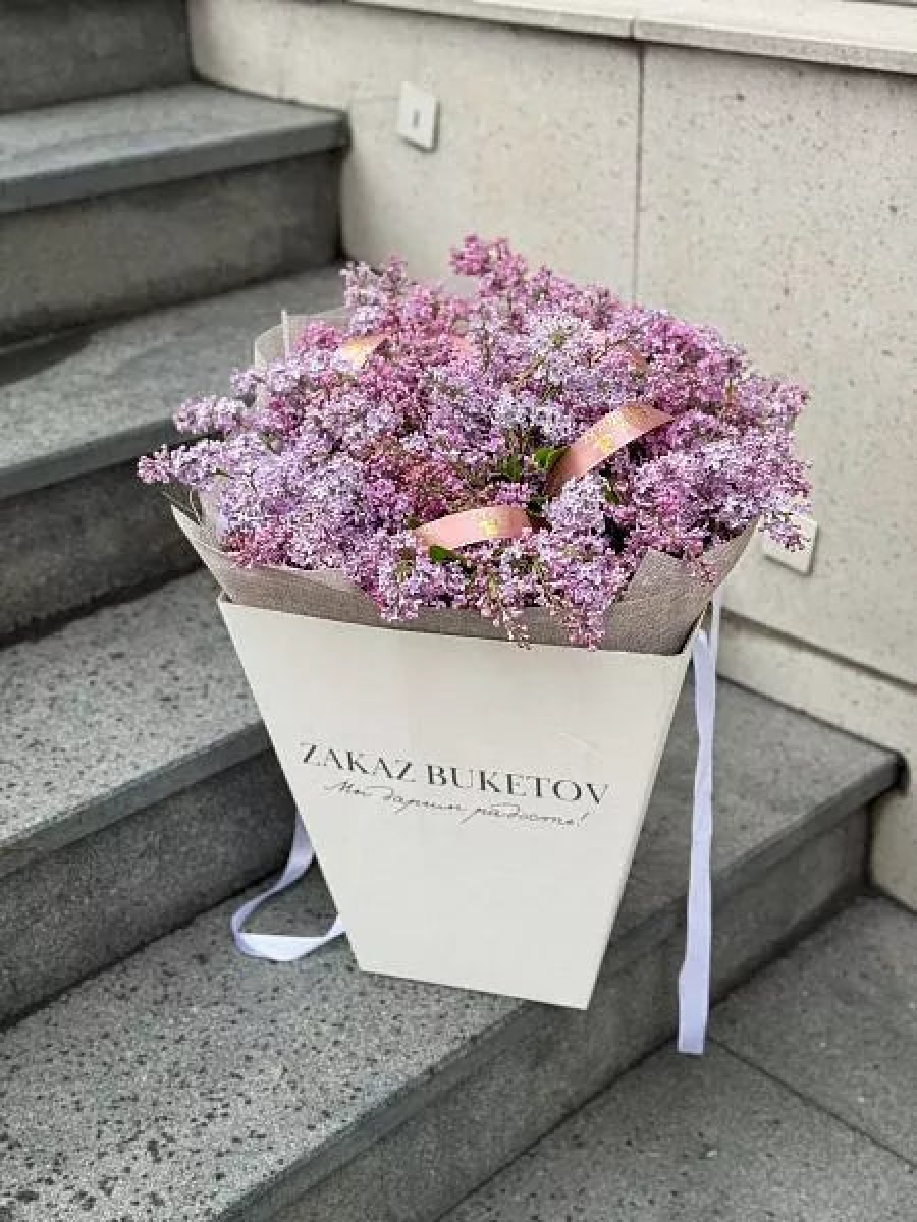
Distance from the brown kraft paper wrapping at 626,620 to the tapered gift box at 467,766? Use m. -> 0.24 m
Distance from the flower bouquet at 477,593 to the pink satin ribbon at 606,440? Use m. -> 0.18 m
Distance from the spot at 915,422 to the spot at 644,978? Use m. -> 0.64 m
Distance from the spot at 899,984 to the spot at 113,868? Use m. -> 0.88 m
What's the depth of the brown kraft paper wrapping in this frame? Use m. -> 1.86 m
